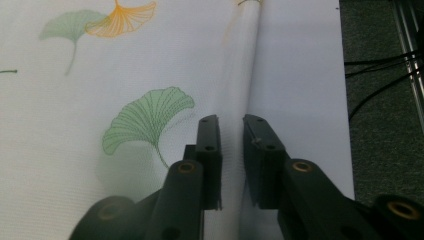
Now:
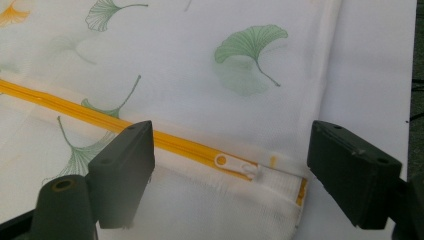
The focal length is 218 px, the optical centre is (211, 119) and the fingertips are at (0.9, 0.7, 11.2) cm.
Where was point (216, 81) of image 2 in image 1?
[104, 187]
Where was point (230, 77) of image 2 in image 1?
[123, 175]
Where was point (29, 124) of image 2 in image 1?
out of view
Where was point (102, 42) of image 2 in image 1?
out of view
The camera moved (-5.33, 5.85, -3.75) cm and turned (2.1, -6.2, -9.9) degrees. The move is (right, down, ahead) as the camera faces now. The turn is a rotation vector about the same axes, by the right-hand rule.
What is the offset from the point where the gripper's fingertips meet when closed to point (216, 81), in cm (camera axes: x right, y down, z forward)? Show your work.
Same point in image 1: (104, 187)
Lens distortion: small
Corrected for the turn = (104, 187) rotated by (-2.1, 6.2, 9.9) degrees = (121, 176)
Shift in x = 121 - 216 = -95 px
Pixels from centre = 121 - 211 = -90 px
Depth = (focal length · move right - pixels from centre · move ahead) / shift = (218 · (-5.33) - (-90) · (-3.75)) / (-95) = (-1161.94 - 337.5) / (-95) = -1499.44 / (-95) = 15.8 cm
Right of the camera = (x - centre x) · depth / focal length = (216 - 211) · 15.8 / 218 = 0.4 cm
Down from the camera = (y - centre y) · depth / focal length = (81 - 119) · 15.8 / 218 = -2.8 cm
From the fingertips = (right, down, depth) - fingertips = (0.4, -2.8, 15.8) - (0.9, 0.7, 11.2) = (-0.5, -3.5, 4.6) cm
Between the fingers? no
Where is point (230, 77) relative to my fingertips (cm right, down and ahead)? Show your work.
Same point in image 1: (123, 175)
Lens distortion: small
Corrected for the turn = (123, 175) rotated by (-2.1, 6.2, 9.9) degrees = (140, 168)
Shift in y = 168 - 77 = 91 px
Pixels from centre = 168 - 119 = 49 px
Depth = (focal length · move down - pixels from centre · move ahead) / shift = (218 · 5.85 - 49 · (-3.75)) / 91 = (1275.3 - (-183.75)) / 91 = 1459.05 / 91 = 16.0 cm
Right of the camera = (x - centre x) · depth / focal length = (230 - 211) · 16.0 / 218 = 1.4 cm
Down from the camera = (y - centre y) · depth / focal length = (77 - 119) · 16.0 / 218 = -3.1 cm
From the fingertips = (right, down, depth) - fingertips = (1.4, -3.1, 16.0) - (0.9, 0.7, 11.2) = (0.5, -3.8, 4.8) cm
Between the fingers? no
